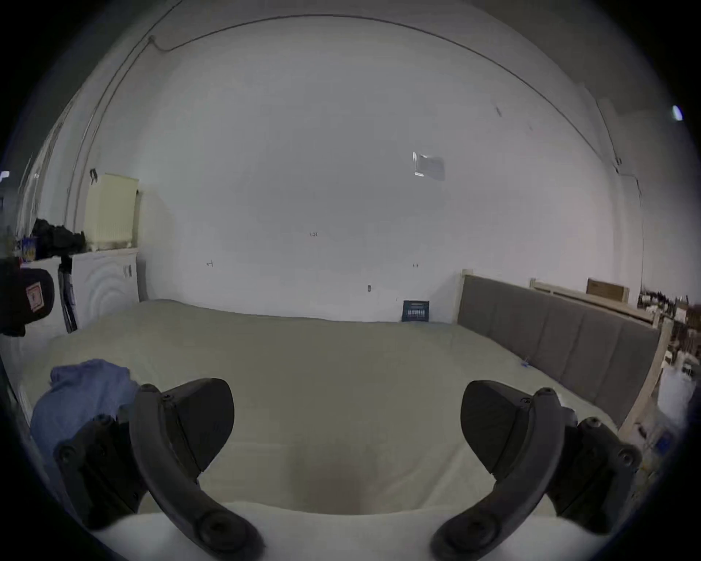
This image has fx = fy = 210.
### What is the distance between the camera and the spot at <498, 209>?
roughly 119.3 cm

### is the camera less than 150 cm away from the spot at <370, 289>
yep

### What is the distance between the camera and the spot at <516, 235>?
roughly 123.3 cm

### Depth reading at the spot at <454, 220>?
roughly 117.3 cm

